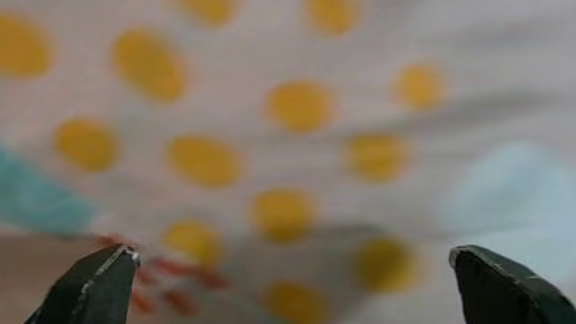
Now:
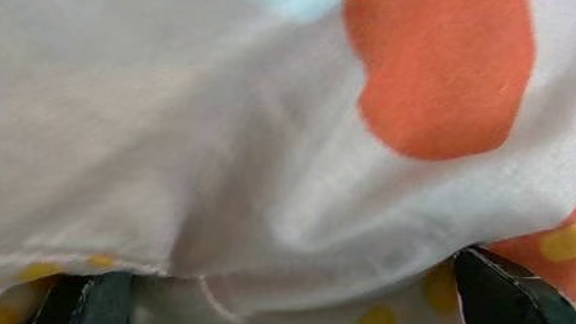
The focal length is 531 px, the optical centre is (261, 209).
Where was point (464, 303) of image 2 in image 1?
on the gripper
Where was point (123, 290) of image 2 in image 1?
on the gripper
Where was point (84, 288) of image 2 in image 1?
on the gripper
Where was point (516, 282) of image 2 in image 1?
on the gripper
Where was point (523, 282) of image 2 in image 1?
on the gripper
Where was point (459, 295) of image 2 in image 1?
on the gripper
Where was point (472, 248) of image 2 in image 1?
on the gripper
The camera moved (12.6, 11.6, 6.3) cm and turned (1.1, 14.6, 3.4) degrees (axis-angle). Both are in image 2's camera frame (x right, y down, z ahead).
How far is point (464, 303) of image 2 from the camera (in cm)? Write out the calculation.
In image 1: it moves with the camera, so can't triangulate
Estimated depth ≈ 9.9 cm
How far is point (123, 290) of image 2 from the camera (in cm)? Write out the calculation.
In image 1: it moves with the camera, so can't triangulate
Estimated depth ≈ 9.4 cm
